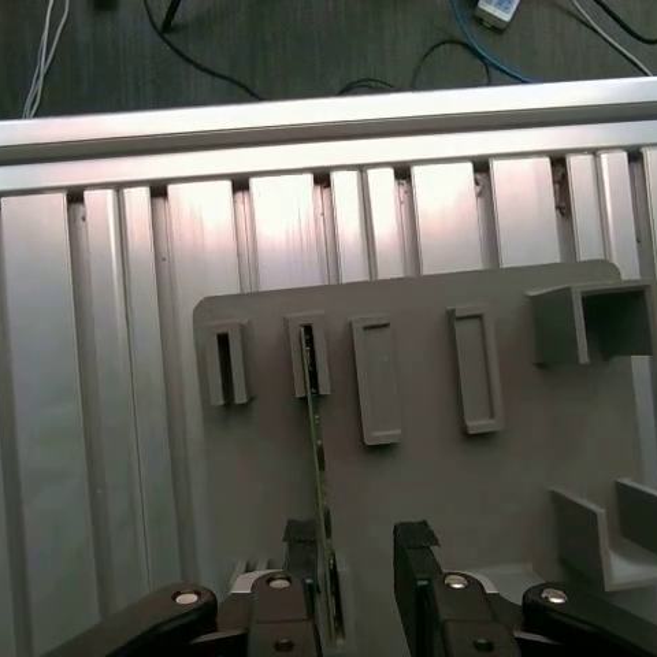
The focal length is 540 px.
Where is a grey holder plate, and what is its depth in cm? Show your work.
Pixel: (451, 431)
Endpoints: (207, 485), (636, 444)
Apparent size = √((636 − 207)² + (485 − 444)²) = 431 px
Actual size ≈ 20.6 cm
Distance from the camera = focal length × actual size ÷ apparent size = 540 × 20.6 ÷ 431 = 25.8 cm
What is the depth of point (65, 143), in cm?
26.0
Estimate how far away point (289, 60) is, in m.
1.128
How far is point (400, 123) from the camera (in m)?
0.269
